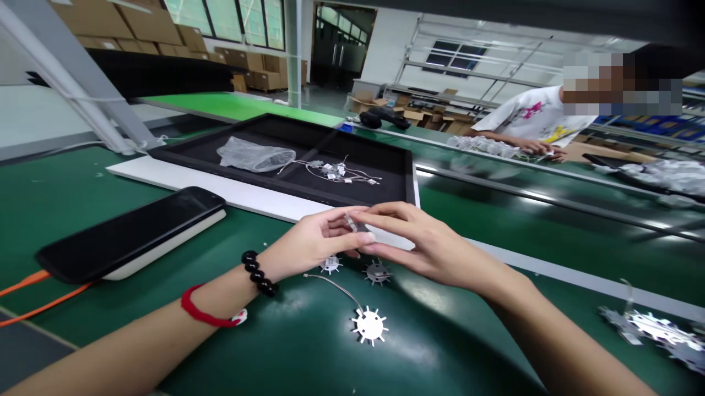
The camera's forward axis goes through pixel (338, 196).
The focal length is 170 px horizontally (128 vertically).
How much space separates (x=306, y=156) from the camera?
44.2cm

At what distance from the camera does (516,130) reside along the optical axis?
3.181ft

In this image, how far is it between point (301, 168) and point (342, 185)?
0.111 m

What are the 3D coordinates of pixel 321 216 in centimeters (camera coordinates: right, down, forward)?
(-1.9, 3.0, 19.4)

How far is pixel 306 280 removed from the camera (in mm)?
240

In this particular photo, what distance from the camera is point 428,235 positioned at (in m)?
0.152

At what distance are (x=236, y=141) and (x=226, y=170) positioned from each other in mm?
127

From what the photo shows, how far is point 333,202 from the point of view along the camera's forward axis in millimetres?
320

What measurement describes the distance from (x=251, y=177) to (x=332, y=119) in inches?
24.55

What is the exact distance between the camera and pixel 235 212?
0.301m

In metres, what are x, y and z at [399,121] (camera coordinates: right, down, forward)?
(0.308, -0.499, 0.857)

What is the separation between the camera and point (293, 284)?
23.5 centimetres

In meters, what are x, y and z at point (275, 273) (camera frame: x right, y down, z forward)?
(-0.058, 0.094, 0.157)

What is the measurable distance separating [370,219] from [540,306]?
167 millimetres

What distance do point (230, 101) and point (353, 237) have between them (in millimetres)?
1048

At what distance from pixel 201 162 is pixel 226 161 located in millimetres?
45

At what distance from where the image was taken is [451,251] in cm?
15.0

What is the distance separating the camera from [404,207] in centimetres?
18.6
